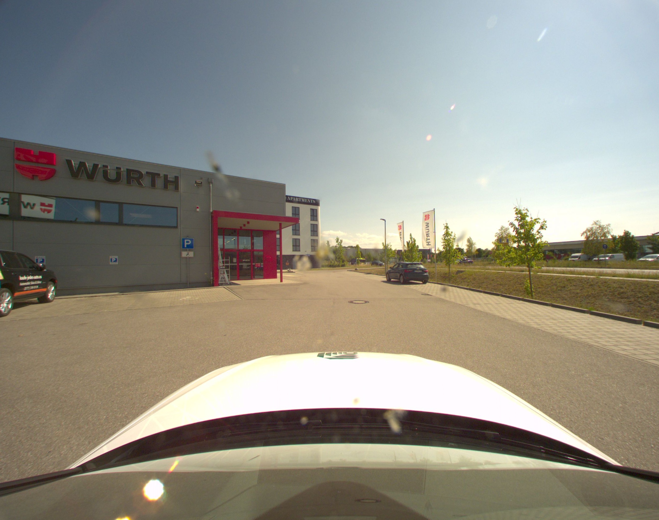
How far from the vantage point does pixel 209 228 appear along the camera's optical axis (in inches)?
566

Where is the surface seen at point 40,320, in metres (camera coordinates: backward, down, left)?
(-6.55, 1.62, 7.80)

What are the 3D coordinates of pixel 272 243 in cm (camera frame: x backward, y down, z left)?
(-2061, -127, 514)

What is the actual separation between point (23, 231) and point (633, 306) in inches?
1070

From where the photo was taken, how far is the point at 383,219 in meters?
26.6

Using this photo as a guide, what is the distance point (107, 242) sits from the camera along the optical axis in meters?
12.1

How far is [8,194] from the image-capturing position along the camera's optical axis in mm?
10546

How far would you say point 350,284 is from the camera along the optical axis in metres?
15.2

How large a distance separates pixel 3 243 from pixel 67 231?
6.58 feet

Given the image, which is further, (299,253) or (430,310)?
(299,253)

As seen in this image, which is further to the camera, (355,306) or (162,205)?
(162,205)

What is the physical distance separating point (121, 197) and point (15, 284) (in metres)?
6.37

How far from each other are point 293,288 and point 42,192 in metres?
12.0

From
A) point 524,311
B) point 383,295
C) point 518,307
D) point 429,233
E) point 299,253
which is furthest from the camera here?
point 299,253

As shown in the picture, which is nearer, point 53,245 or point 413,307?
point 413,307

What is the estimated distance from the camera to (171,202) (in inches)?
536

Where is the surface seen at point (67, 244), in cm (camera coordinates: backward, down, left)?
(-1139, -66, 1233)

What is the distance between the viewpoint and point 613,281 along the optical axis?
13.4 meters

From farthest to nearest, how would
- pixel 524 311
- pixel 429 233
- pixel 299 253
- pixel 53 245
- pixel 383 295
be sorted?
pixel 299 253
pixel 429 233
pixel 53 245
pixel 383 295
pixel 524 311

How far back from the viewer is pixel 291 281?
17.2 metres

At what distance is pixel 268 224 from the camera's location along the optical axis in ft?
56.8

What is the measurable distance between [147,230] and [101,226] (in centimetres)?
181

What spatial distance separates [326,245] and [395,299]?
174 ft
